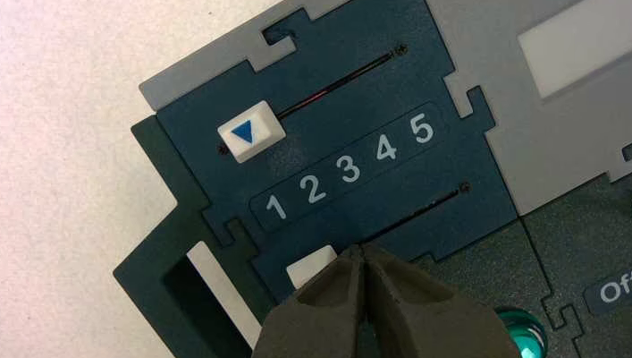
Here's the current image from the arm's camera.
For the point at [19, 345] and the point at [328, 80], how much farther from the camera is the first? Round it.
11 centimetres

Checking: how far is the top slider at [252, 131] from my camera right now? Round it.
12 centimetres

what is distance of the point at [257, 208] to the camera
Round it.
14 centimetres

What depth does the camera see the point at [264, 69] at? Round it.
13 centimetres

